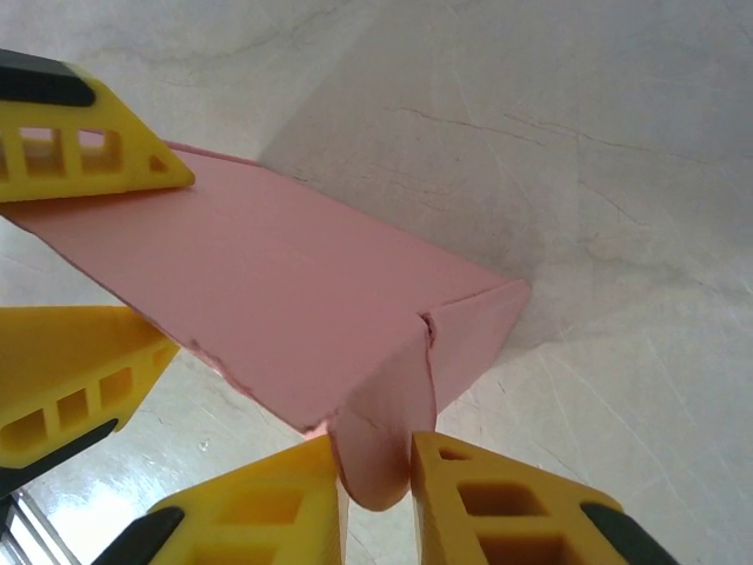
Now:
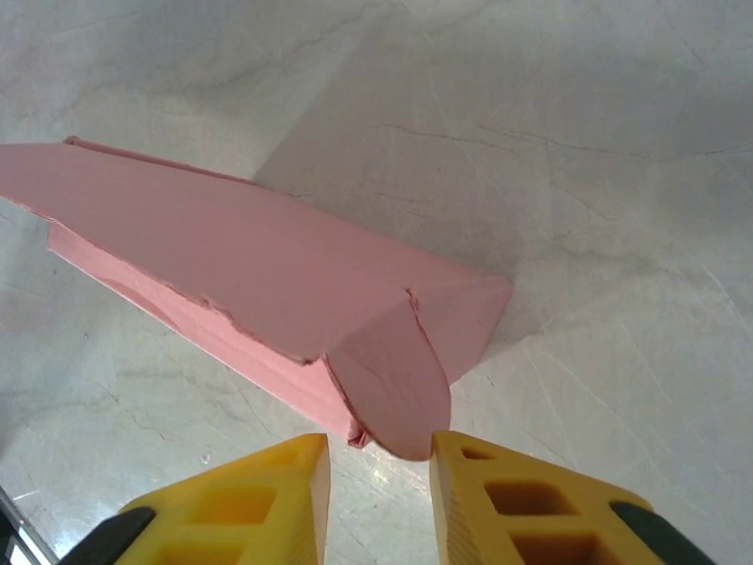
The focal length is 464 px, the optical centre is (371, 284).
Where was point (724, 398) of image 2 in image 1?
out of view
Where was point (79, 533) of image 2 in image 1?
[76, 508]
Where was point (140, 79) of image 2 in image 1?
[141, 45]
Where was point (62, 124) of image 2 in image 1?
hidden
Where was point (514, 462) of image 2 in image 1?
on the gripper
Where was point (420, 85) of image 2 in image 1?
[442, 66]
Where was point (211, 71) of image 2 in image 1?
[216, 40]
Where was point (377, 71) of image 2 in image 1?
[395, 48]
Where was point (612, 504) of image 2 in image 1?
on the gripper
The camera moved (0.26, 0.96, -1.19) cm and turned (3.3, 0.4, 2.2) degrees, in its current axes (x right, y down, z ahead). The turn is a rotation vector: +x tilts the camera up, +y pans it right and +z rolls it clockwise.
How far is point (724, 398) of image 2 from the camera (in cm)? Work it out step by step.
Match in image 1: out of view, so can't triangulate
Depth by eye ≈ 16.3 cm
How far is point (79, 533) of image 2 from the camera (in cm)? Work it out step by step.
Match in image 1: (76, 508)
Lens distortion: small
Corrected for the turn = (76, 508) rotated by (-3.3, -0.4, -2.2) degrees = (72, 555)
Disparity in y = 555 - 533 = 22 px
Pixels from centre = 555 - 284 = 271 px
Depth = (focal length · move down - pixels from centre · move ahead) / disparity = (464 · 0.96 - 271 · (-1.19)) / 22 = (445.44 - (-322.49)) / 22 = 767.93 / 22 = 34.9 cm
